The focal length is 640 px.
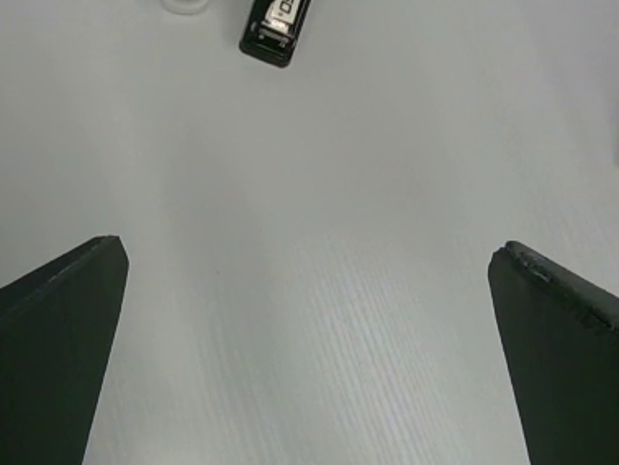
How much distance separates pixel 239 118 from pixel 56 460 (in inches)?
10.65

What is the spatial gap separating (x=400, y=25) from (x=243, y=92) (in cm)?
12.0

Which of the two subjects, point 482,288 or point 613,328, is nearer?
point 613,328

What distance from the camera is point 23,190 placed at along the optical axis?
0.322 meters

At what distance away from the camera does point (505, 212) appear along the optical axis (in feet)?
1.334

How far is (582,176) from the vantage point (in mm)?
431

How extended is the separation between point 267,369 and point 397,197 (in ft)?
0.415

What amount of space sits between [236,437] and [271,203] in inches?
4.88

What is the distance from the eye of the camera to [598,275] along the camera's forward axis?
0.419 meters

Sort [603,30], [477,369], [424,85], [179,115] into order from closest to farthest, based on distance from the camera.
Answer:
1. [179,115]
2. [477,369]
3. [424,85]
4. [603,30]

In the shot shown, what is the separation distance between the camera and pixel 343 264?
367mm

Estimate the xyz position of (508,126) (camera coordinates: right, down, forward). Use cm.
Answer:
(13.2, -7.0, 42.0)

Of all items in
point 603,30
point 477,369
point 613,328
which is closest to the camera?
point 613,328

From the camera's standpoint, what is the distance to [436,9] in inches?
16.63

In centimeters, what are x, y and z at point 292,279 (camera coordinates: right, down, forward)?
(-1.0, 2.5, 35.6)

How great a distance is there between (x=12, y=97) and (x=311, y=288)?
0.190m

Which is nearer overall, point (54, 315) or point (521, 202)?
point (54, 315)

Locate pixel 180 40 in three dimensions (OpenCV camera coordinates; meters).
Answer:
(-0.075, -0.112, 0.363)

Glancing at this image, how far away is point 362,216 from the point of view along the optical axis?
37.6 cm

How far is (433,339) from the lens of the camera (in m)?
0.375

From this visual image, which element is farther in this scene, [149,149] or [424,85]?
[424,85]

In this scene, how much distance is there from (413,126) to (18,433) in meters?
0.332

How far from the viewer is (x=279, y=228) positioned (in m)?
0.360
